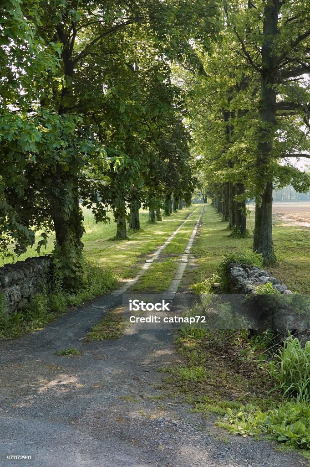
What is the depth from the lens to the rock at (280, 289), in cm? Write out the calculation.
Opposite edges: (272, 287), (286, 287)
Actual span across the view: about 29.9 cm
Span in pixels = 286 - 272 = 14 px
Focal length: about 380 px
Depth = focal length * actual span / span in pixels = 380 * 29.9 / 14 = 811.6 cm
